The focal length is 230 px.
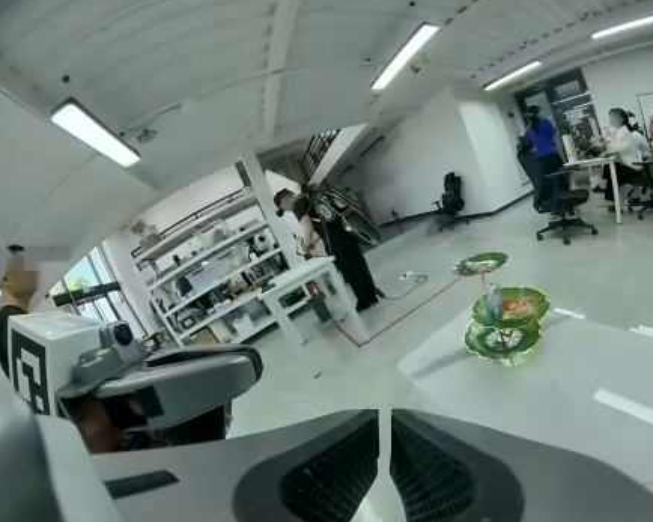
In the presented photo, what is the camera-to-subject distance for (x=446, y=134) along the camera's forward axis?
398.7 centimetres

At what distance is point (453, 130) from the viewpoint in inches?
149.60

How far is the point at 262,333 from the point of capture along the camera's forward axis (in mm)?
3439

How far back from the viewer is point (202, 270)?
317.0cm

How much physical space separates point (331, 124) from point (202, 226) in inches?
105.69

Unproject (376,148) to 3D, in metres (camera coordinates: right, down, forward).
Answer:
(1.243, -3.110, 5.946)

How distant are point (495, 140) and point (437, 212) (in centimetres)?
203.1

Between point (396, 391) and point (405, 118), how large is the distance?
5.617 m

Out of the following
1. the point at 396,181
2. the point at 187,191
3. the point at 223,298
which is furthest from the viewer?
the point at 187,191

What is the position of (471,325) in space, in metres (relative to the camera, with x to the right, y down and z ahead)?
(0.489, 0.214, 0.647)

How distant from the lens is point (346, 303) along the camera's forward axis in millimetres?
1722

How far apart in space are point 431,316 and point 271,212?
287.1cm

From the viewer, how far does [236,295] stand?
3.485 meters

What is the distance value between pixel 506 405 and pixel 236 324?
3.408 metres

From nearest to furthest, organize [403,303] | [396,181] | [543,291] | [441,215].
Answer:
1. [543,291]
2. [403,303]
3. [441,215]
4. [396,181]

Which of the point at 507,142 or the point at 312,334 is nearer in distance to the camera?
the point at 312,334

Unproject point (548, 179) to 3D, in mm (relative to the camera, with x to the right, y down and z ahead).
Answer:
(2229, -986, 1659)

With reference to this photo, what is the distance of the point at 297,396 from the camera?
152.3cm

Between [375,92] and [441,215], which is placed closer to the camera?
[375,92]

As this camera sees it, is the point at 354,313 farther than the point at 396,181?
No

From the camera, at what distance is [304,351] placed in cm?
217.7

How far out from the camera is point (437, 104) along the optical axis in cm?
388.7

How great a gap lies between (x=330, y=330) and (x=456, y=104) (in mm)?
4548
